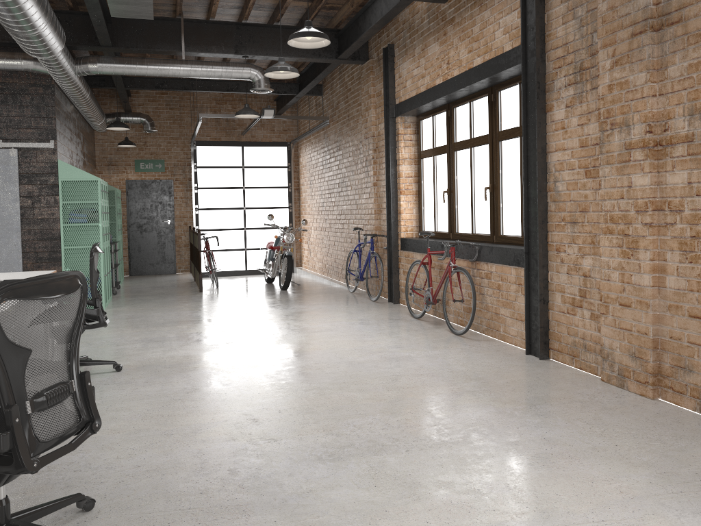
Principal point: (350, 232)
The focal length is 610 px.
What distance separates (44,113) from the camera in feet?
26.8

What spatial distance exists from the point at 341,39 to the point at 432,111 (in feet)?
7.01

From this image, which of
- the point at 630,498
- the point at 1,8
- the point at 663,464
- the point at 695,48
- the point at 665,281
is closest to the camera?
the point at 630,498

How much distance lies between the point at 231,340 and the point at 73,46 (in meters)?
4.67

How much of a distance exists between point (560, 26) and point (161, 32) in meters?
5.67

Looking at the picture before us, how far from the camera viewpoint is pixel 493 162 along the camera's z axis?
640 centimetres

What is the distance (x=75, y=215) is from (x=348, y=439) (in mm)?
6367

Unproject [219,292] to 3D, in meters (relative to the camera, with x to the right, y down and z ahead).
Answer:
(-2.23, 1.03, 10.32)

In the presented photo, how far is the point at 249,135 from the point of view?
14.0 m

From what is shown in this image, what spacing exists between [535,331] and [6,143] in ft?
23.2

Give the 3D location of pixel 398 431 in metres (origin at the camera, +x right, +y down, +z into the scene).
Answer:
(0.28, 1.16, 3.53)

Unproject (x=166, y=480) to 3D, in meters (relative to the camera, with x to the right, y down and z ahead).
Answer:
(-0.90, 1.21, 2.95)

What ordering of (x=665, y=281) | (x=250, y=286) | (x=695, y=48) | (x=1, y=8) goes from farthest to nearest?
(x=250, y=286) → (x=1, y=8) → (x=665, y=281) → (x=695, y=48)

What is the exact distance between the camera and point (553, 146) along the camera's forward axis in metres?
4.99

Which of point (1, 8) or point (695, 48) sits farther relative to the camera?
point (1, 8)

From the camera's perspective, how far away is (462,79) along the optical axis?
6.42 m

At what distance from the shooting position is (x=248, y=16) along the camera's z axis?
8504 mm

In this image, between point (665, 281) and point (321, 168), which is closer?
point (665, 281)

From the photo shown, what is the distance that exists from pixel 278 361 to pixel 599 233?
283cm

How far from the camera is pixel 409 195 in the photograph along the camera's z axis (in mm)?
8281

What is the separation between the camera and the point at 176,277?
12.7 meters

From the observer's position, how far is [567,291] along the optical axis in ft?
16.0

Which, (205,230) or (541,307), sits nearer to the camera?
(541,307)
